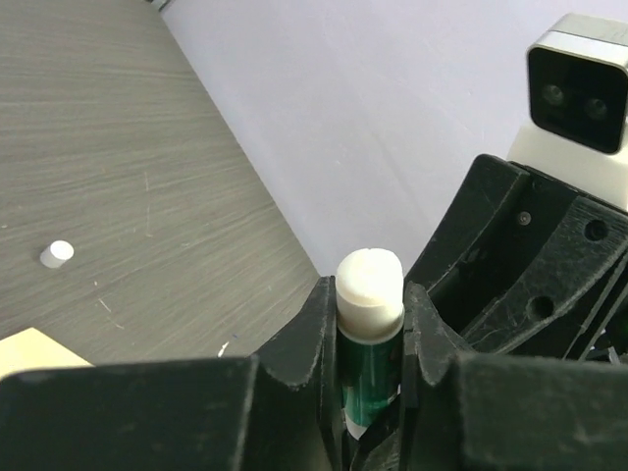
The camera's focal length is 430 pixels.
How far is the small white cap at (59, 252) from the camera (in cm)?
37.6
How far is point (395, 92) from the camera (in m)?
0.692
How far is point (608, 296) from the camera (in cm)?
16.1
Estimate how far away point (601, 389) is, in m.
0.033
